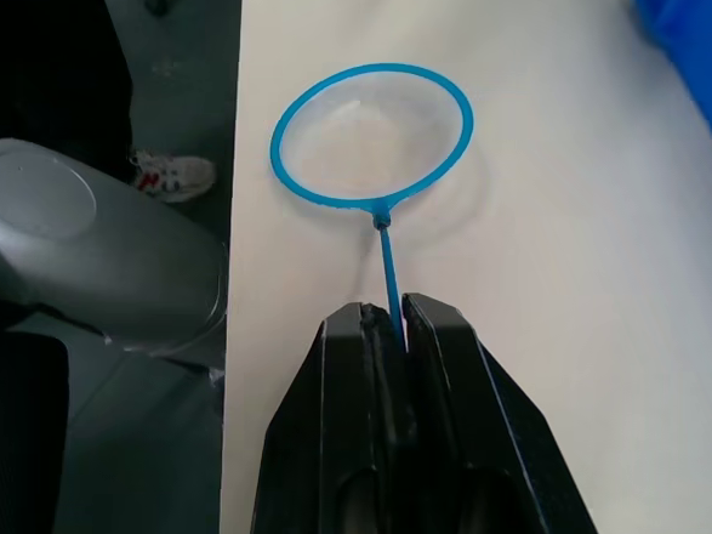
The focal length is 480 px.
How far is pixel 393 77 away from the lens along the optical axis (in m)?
0.180

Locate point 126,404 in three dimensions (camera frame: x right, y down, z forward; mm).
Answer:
(-410, 246, 845)

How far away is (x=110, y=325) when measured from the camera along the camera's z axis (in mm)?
315

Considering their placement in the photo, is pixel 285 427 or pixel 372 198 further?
pixel 372 198

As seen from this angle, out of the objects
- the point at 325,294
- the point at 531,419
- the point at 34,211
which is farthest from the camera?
the point at 34,211

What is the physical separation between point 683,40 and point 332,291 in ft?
0.538

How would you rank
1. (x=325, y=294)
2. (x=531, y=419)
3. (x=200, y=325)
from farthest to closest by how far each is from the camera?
(x=200, y=325)
(x=325, y=294)
(x=531, y=419)

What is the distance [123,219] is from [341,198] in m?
0.210

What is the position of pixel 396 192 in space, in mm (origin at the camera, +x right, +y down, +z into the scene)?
(13, -24, 152)

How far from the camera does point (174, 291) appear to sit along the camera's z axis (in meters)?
0.331

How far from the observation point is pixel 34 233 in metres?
0.257

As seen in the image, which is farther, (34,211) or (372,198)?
(34,211)

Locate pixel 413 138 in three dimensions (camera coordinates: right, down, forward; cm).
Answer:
(2.0, -4.5, 16.8)

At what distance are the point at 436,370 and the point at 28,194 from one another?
0.278 meters

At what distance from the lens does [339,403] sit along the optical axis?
6.2cm

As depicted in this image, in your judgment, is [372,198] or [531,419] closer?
[531,419]

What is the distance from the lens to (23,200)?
257 mm

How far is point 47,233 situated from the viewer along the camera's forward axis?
26.3 cm

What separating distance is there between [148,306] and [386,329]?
0.282m

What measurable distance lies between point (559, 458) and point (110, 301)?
0.301 meters

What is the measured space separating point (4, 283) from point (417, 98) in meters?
0.243

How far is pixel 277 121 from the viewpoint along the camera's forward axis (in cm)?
18.1

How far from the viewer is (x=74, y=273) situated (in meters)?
0.277
